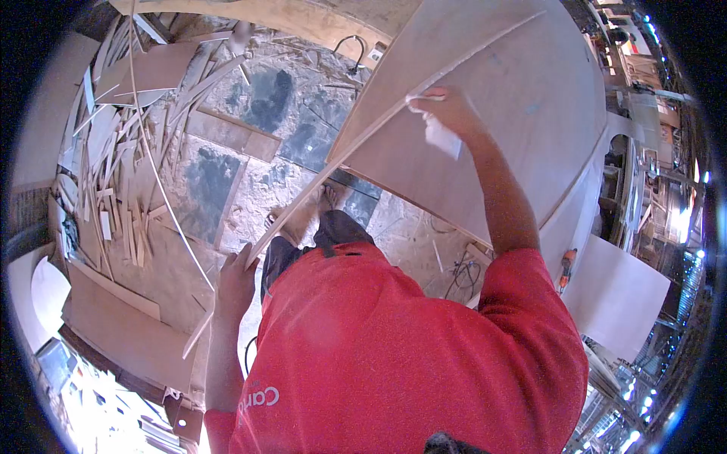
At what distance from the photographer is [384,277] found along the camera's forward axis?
0.358 metres

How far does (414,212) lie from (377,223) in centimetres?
27.7

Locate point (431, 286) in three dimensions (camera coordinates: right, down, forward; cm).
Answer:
(53.9, 40.8, 178.6)

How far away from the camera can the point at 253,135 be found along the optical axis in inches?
43.19

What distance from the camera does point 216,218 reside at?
3.762 feet

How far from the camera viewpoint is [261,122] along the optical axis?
3.621ft

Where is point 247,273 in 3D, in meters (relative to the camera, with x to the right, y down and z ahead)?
(-0.222, 0.072, 0.401)

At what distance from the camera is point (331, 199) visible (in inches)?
52.35

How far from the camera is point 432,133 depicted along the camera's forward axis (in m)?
0.373

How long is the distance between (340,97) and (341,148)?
1013mm

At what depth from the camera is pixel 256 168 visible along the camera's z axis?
116.0cm

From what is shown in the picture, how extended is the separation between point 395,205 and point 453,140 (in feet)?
3.535

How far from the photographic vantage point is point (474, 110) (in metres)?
0.318

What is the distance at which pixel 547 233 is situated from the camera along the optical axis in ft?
2.438

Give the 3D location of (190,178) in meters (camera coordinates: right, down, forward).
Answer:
(-0.996, -0.327, 1.038)
